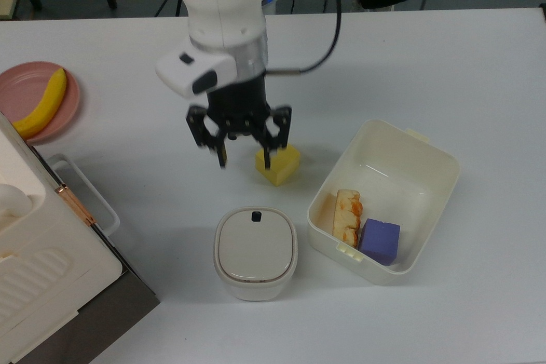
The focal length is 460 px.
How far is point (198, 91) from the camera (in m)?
0.508
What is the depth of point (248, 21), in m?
0.487
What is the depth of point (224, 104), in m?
0.564
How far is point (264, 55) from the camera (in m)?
0.537
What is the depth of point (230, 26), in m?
0.482
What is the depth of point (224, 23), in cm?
47.9
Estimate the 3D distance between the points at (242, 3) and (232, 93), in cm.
11.2
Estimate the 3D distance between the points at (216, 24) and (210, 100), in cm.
11.4
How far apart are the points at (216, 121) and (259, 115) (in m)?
0.061
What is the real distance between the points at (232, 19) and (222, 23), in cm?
1.1
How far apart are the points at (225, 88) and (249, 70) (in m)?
0.038
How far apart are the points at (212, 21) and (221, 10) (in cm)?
1.8
